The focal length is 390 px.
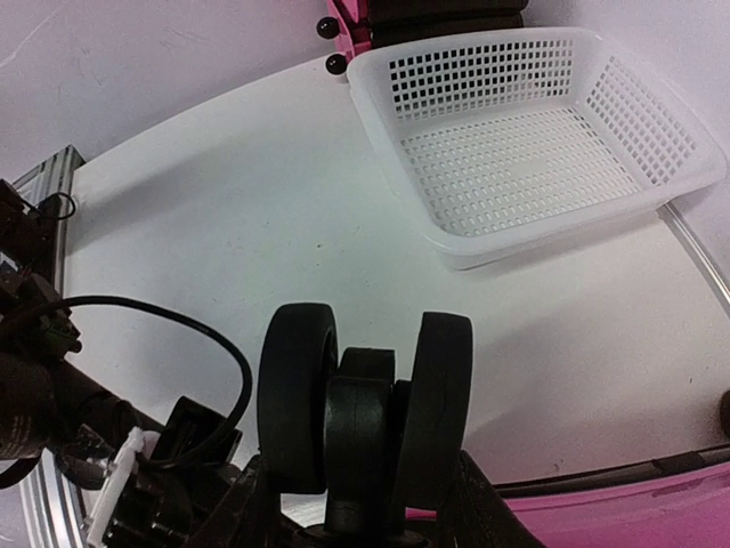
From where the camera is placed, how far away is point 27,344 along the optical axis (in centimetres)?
17.4

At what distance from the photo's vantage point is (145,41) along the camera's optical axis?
0.434 meters

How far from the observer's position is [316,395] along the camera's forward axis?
0.078 m

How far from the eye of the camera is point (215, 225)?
41.9 cm

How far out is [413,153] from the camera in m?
0.429

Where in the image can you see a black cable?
(173, 316)

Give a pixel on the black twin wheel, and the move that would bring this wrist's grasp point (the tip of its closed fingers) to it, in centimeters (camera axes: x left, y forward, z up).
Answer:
[365,412], offset (-0.1, -2.0, 2.4)

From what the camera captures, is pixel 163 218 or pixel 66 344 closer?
pixel 66 344

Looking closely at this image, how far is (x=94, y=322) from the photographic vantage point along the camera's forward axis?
0.380 m

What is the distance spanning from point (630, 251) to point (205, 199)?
0.481 metres

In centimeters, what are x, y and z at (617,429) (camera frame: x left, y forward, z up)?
(-22.4, 26.8, -13.3)

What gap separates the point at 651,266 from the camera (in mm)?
332

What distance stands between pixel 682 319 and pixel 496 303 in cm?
20.8

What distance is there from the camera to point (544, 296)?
1.100 feet

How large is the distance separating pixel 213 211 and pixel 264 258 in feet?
0.325

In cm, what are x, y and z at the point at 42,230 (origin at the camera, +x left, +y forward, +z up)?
(43.8, 42.3, 6.3)

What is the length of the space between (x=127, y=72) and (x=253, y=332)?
0.442 meters

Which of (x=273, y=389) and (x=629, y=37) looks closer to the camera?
(x=273, y=389)

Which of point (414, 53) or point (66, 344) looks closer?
point (66, 344)
